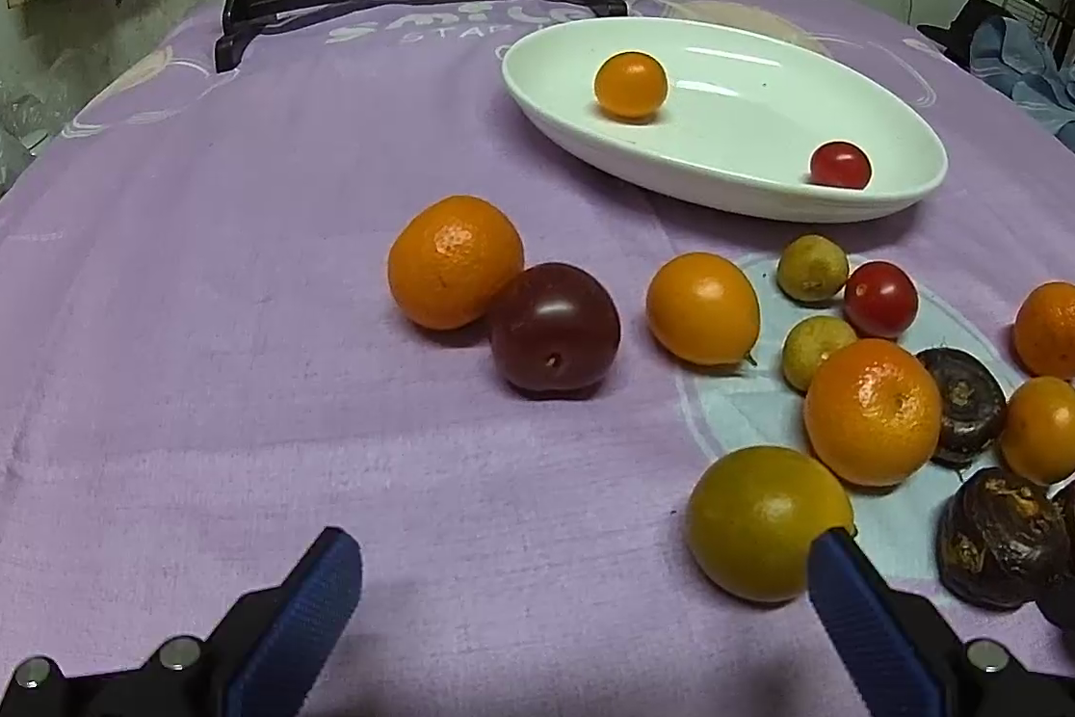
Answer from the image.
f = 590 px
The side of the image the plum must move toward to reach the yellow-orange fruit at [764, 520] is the right.
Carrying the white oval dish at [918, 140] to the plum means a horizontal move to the left in the frame.
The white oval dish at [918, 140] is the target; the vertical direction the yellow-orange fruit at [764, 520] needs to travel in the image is up.
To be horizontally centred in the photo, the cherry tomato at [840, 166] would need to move left.
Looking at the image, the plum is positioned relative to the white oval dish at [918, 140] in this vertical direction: down.
